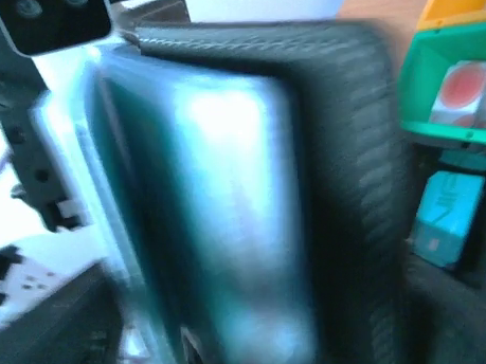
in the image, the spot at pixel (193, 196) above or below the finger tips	above
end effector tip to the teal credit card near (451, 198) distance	0.37 m
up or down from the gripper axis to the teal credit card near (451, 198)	down
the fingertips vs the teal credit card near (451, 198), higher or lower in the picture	lower
